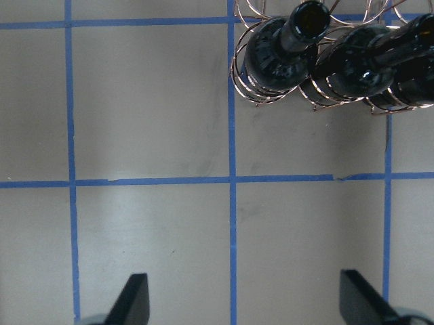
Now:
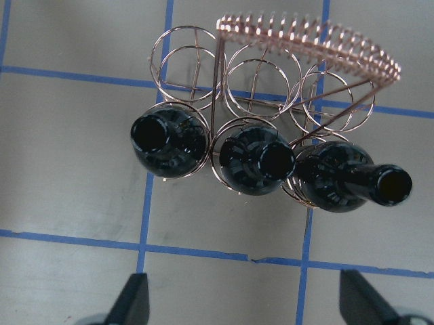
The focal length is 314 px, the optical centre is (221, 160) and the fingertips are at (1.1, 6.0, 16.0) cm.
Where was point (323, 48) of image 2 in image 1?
out of view
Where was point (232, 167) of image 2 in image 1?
[346, 70]
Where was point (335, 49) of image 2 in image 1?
out of view
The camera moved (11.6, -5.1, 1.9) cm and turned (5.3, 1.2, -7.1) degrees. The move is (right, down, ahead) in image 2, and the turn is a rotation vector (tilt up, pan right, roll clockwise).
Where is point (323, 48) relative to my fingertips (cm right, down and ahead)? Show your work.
In image 1: out of view, so can't triangulate
Depth ≈ 15.8 cm
Right of the camera = (x - centre x) × depth / focal length = (323 - 221) × 15.8 / 314 = 5.1 cm
Down from the camera = (y - centre y) × depth / focal length = (48 - 160) × 15.8 / 314 = -5.6 cm
From the fingertips = (right, down, depth) - fingertips = (5.1, -5.6, 15.8) - (1.1, 6.0, 16.0) = (4.0, -11.6, -0.2) cm
If I closed now, would that point be between the fingertips? no
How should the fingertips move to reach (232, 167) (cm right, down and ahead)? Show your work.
In image 1: (346, 70)
Lens distortion: small
Without the rotation = (346, 70) rotated by (-5.3, -1.2, 7.1) degrees = (344, 116)
Shift in x = 344 - 232 = 112 px
Pixels from centre = 344 - 221 = 123 px
Depth = (focal length × move right - pixels from centre × move ahead) / shift = (314 × 11.6 - 123 × 1.9) / 112 = (3642.4 - 233.7) / 112 = 3408.7 / 112 = 30.4 cm
Right of the camera = (x - centre x) × depth / focal length = (232 - 221) × 30.4 / 314 = 1.1 cm
Down from the camera = (y - centre y) × depth / focal length = (167 - 160) × 30.4 / 314 = 0.7 cm
From the fingertips = (right, down, depth) - fingertips = (1.1, 0.7, 30.4) - (1.1, 6.0, 16.0) = (0.0, -5.3, 14.4) cm
If I closed now, would that point be between the fingertips? no
